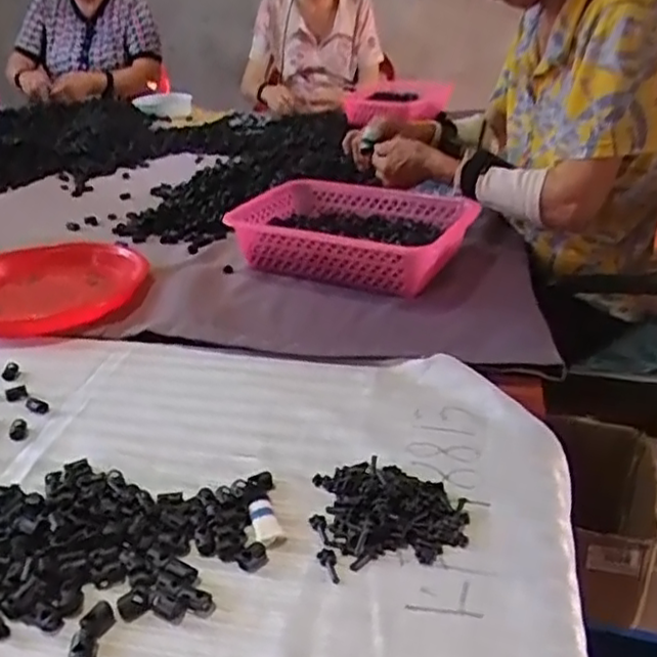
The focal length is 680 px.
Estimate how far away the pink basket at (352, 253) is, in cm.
79.8
